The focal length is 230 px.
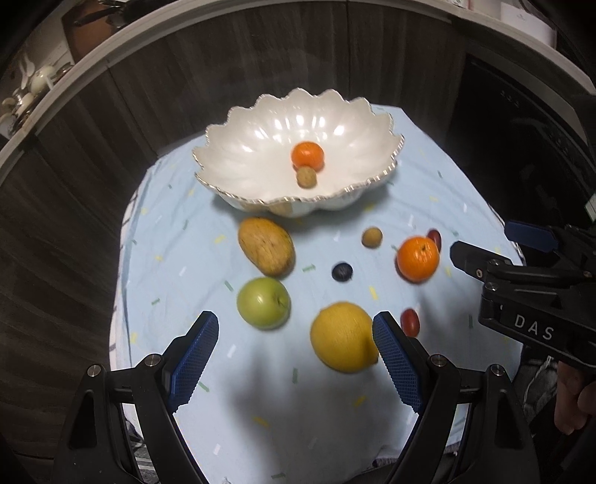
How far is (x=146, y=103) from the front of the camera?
392 millimetres

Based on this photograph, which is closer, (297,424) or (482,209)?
(297,424)

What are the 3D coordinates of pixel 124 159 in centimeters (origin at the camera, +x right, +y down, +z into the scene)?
(-50.2, -27.8, 49.7)

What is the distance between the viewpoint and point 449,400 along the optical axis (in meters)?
0.05

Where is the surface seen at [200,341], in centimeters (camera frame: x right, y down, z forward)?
(-4.1, 3.8, 8.8)

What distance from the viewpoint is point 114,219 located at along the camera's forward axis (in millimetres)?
668

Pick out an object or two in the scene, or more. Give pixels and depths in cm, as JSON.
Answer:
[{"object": "mango", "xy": [266, 251], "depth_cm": 22.6}, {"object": "green apple", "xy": [263, 302], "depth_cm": 18.6}, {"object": "lemon", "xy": [343, 337], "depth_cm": 15.7}]

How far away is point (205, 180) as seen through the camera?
244 millimetres

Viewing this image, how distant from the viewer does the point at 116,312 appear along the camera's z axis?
0.23 meters

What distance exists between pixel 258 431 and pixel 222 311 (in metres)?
0.13

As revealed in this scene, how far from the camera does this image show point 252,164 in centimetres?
33.1

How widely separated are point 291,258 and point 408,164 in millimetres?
234

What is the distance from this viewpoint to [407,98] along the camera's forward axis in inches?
21.16

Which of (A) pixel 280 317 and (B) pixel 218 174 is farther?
(B) pixel 218 174

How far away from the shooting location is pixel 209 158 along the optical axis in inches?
11.38

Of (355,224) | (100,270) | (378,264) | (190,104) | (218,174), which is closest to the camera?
(378,264)

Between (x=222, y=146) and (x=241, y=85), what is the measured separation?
281mm

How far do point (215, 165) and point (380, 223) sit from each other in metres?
0.23
